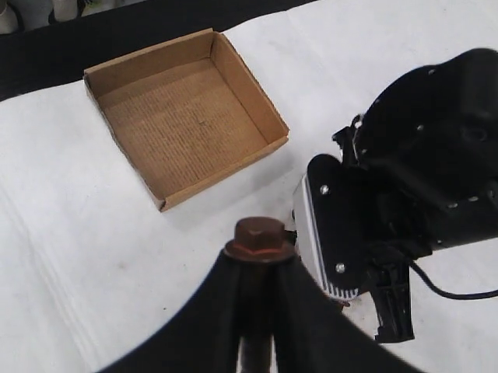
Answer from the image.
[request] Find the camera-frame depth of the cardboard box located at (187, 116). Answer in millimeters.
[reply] approximately 428 mm
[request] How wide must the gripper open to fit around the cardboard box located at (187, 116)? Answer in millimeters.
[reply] approximately 165 mm
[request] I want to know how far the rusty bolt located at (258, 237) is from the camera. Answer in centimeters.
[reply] approximately 10.4 cm
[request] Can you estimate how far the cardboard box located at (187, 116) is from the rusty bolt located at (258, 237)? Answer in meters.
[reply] approximately 0.340 m
